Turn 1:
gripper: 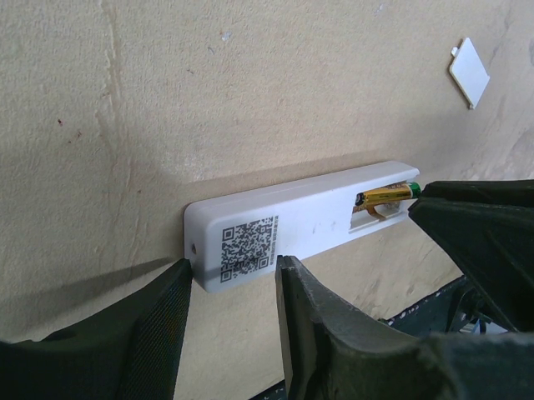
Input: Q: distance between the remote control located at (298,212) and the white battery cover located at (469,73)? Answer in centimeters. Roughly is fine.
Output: 18 cm.
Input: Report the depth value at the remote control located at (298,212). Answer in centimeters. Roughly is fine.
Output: 16 cm.
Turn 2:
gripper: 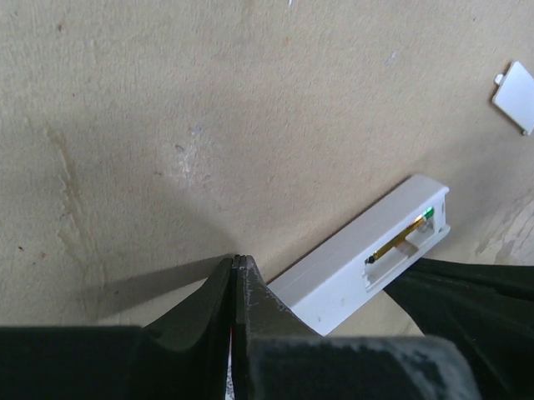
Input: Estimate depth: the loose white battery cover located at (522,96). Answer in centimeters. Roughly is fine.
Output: 22 cm.
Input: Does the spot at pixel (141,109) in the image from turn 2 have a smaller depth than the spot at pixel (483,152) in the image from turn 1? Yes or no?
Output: Yes.
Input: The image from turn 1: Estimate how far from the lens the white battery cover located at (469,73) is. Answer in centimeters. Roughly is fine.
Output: 26 cm.
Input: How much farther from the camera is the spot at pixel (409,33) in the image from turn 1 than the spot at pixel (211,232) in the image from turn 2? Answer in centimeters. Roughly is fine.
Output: 6 cm.
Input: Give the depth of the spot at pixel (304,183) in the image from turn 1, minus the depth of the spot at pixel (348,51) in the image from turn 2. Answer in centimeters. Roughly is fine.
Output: 4 cm.
